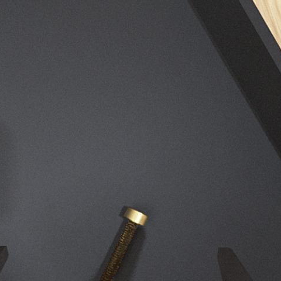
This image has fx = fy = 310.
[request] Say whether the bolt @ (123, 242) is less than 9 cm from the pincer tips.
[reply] yes
